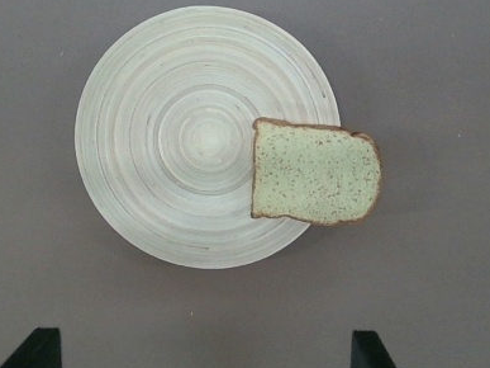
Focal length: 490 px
The bread at pixel (x=318, y=173) is positioned to the gripper's right.
To bring the tool in line with the plate at pixel (x=175, y=97), nudge it left.
The plate at pixel (x=175, y=97) appears at a camera distance of 56.1 cm.
The along-axis distance from the fingertips to the bread at pixel (x=318, y=173) works out to 37.2 cm.
